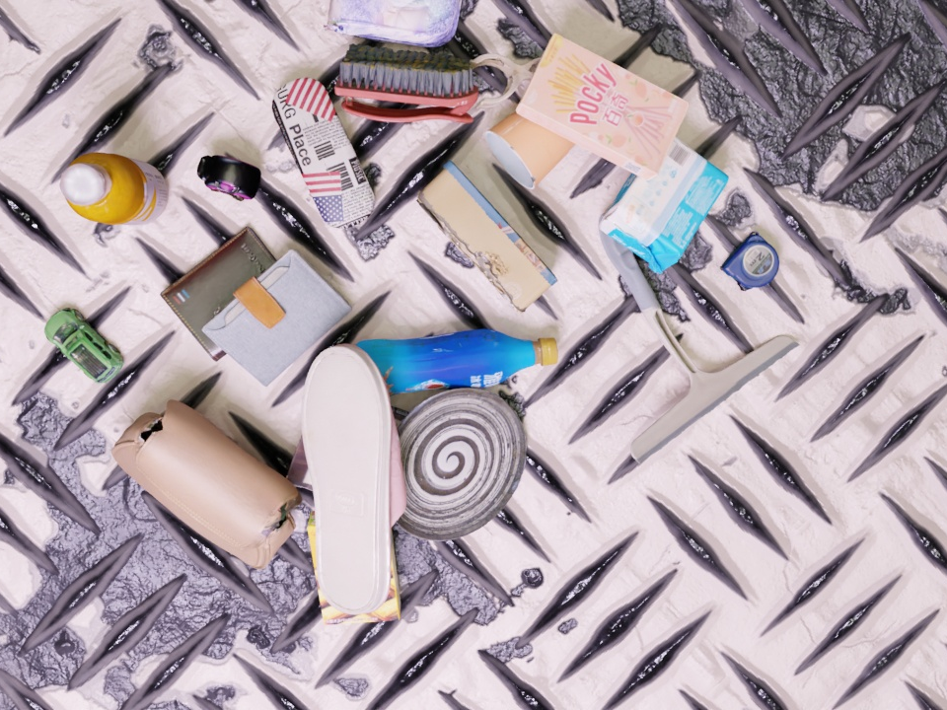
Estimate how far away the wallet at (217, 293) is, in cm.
98.2
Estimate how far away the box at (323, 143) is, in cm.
96.2
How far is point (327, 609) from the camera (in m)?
0.981
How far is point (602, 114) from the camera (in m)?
0.901
